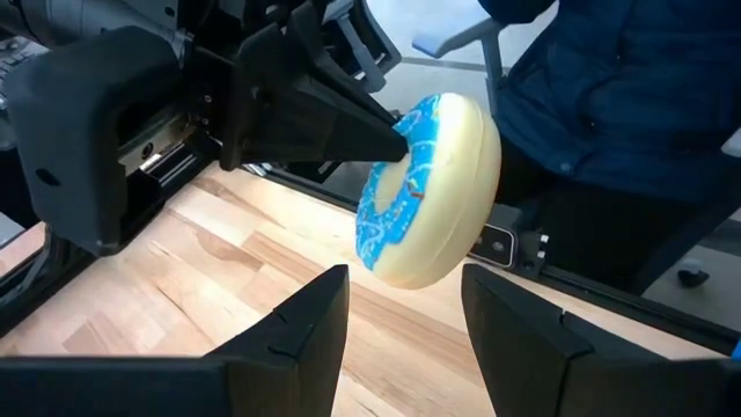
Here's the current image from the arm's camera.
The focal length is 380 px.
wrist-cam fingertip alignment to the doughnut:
Right 0.8 centimeters, up 1.4 centimeters
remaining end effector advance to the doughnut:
2.6 centimeters
